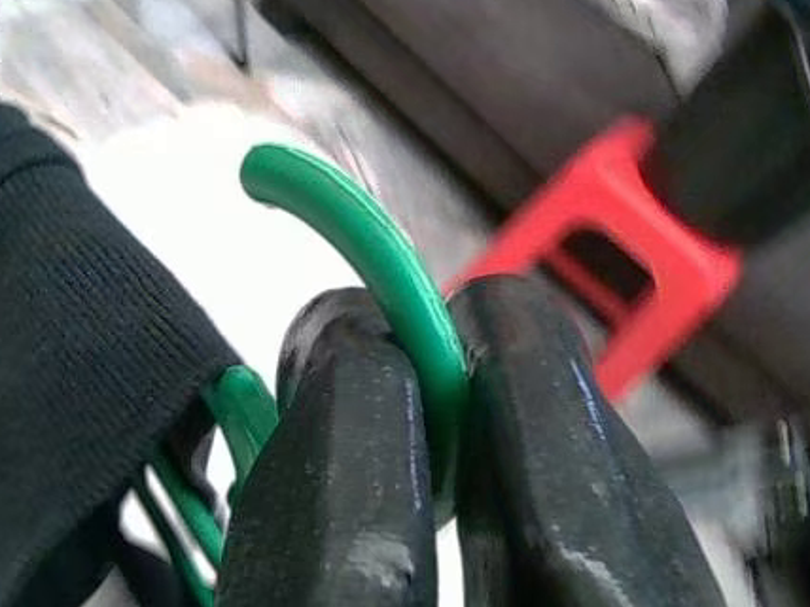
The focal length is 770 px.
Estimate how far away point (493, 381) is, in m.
0.071
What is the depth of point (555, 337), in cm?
7.7
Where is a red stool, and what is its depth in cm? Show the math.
Position in the image: (598, 193)
Endpoints: (543, 187), (690, 334)
Apparent size = sqrt((690 - 543)^2 + (334 - 187)^2) = 208 px
True size ≈ 28.9 cm
Distance = focal length * true size / apparent size = 770 * 28.9 / 208 = 107.0 cm
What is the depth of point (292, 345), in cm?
9.0
